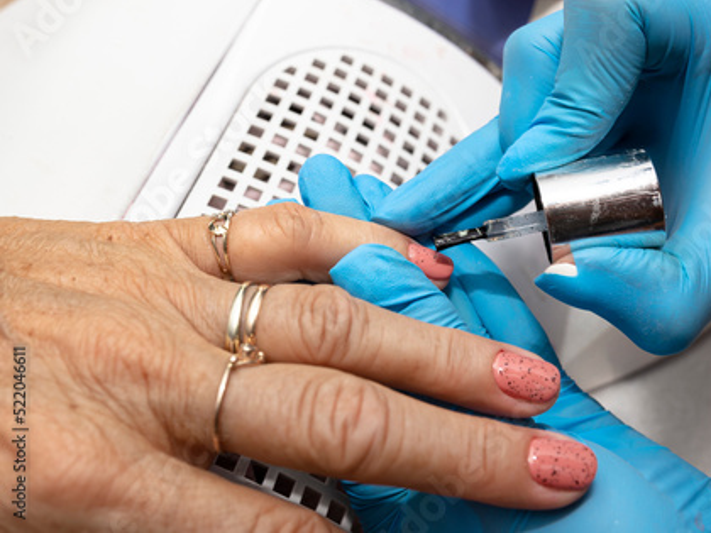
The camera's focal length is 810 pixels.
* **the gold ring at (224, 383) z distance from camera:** 14.7 cm
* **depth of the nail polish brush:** 16.5 cm
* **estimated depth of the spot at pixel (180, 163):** 20.4 cm
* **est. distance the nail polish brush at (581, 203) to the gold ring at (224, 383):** 7.8 cm
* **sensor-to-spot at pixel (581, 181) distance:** 16.7 cm
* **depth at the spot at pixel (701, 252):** 18.9 cm
